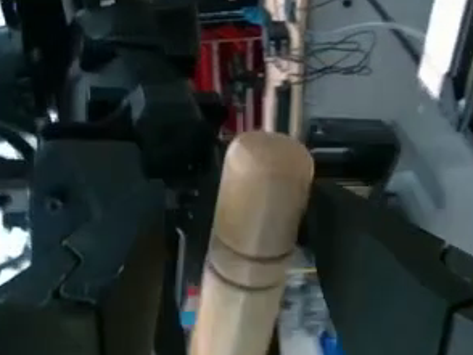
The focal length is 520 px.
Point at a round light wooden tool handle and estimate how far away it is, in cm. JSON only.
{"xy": [269, 163], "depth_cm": 8.1}
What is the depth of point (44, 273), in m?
0.067
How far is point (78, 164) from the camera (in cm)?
14.6
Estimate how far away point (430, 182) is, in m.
2.778
